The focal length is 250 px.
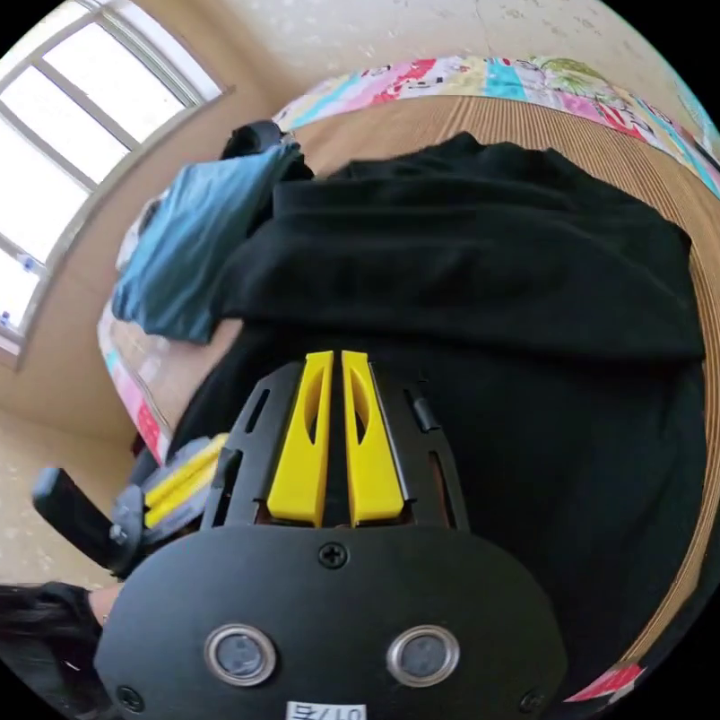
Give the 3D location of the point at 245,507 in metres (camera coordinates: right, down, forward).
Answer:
(-0.030, 0.039, 0.055)

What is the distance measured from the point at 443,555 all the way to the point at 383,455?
3.5 cm

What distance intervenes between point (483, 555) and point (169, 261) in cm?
41.0

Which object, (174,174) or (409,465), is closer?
(409,465)

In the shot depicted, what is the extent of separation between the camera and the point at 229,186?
0.29 meters

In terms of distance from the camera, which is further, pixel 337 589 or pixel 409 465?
pixel 409 465

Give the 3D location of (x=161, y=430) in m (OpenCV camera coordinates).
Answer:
(-0.277, 0.101, 0.275)

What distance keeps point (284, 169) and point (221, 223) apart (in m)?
0.13

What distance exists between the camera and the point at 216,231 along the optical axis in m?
0.28

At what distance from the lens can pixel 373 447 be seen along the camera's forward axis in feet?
0.25

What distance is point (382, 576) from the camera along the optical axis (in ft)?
0.13

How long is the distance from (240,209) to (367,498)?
37.8 centimetres

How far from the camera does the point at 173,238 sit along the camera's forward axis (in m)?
0.27

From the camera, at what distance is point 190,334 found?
292mm

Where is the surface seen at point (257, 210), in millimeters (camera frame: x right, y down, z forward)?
(-142, -216, 304)

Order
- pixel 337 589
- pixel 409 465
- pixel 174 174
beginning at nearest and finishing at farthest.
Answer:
pixel 337 589
pixel 409 465
pixel 174 174

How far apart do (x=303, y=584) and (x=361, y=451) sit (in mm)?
42

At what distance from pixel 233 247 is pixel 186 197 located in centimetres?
16.3

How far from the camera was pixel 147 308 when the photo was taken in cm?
26.6

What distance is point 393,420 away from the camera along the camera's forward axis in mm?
85

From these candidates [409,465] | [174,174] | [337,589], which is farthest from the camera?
[174,174]

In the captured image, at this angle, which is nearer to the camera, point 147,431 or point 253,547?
point 253,547

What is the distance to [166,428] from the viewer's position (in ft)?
0.90
